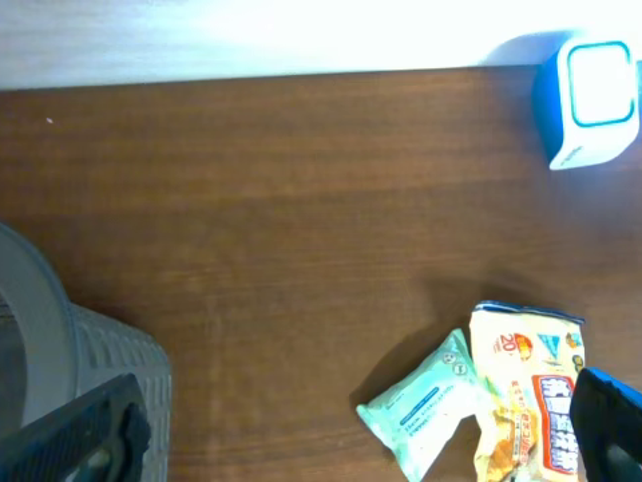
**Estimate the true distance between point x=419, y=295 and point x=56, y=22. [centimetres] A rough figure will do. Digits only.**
45

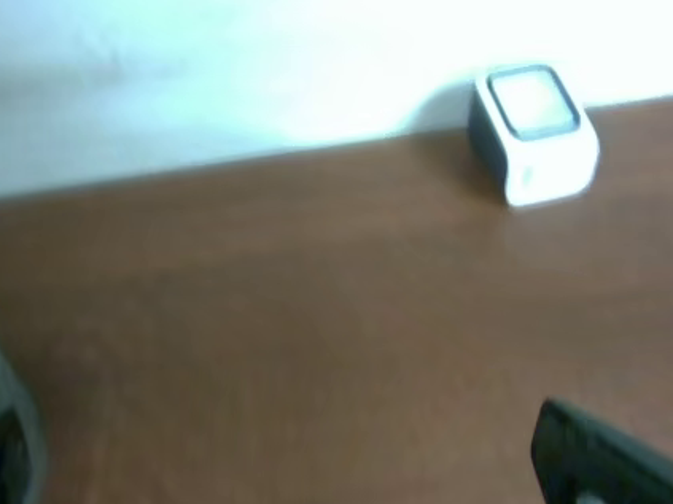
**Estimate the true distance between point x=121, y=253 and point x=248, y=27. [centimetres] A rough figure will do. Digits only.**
26

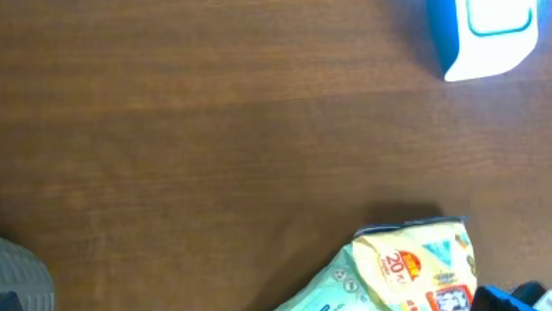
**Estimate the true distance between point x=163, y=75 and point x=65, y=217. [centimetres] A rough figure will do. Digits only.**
18

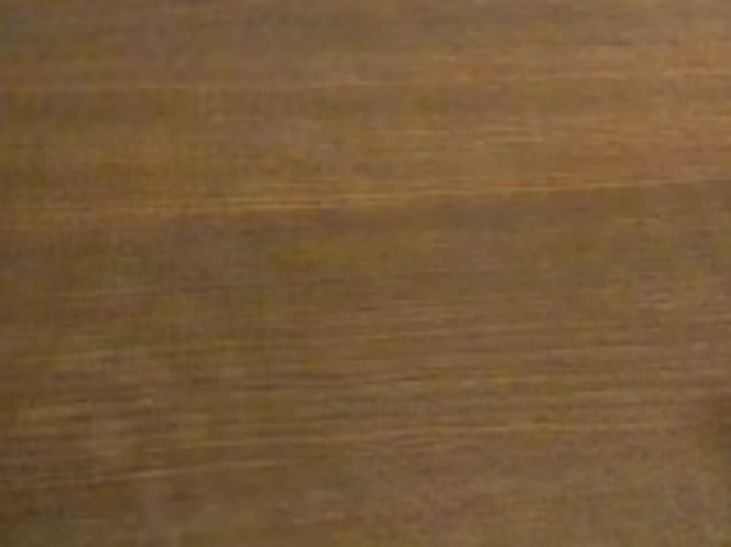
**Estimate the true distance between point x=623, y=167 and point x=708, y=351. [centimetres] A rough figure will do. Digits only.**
9

